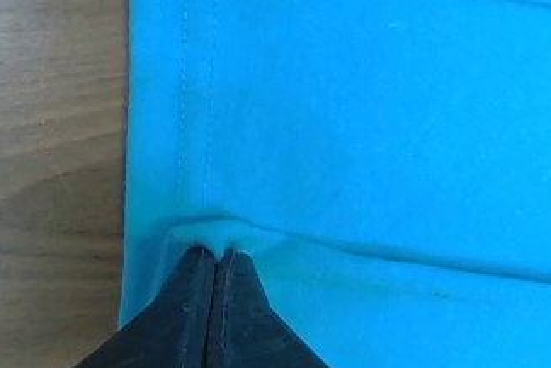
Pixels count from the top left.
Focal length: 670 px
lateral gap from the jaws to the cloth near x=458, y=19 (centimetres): right: 5.4
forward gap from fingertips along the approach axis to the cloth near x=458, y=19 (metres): 0.043
